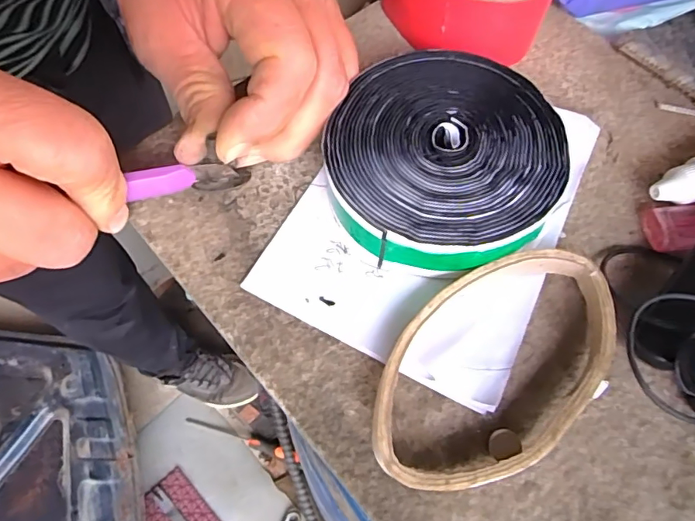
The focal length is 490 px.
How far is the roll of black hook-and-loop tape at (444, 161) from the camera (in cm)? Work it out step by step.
Edge pixels: (323, 161), (569, 161)
Real span: about 10.1 cm
Span in pixels = 569 - 323 = 246 px
Distance from the camera = focal length * real span / span in pixels = 490 * 10.1 / 246 = 20.1 cm
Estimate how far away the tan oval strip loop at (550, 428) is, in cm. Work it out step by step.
Edge pixels: (582, 256), (400, 483)
Real span: about 10.4 cm
Span in pixels = sqrt((582 - 400)^2 + (483 - 256)^2) = 291 px
Distance from the camera = focal length * real span / span in pixels = 490 * 10.4 / 291 = 17.5 cm
